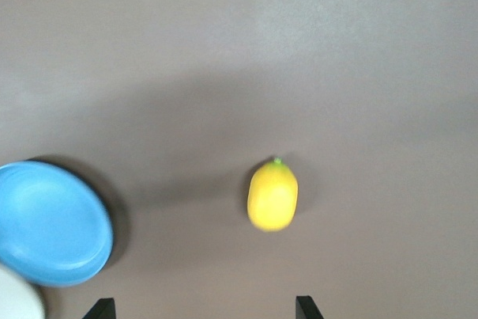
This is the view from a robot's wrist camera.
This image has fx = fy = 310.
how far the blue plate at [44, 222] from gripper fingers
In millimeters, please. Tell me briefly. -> Right now, the blue plate at [44, 222] is 385 millimeters from the gripper tips.
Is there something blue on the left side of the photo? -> Yes, there is a blue object on the left side.
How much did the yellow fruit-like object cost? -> I can't tell its price from the photo.
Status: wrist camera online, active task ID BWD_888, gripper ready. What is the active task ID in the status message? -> The active task ID is BWD_888.
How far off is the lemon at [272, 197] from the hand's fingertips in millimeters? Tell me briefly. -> Distance from the claw tips to the lemon at [272, 197] is estimated at 198 millimeters.
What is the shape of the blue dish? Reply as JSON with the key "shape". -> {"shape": "round"}
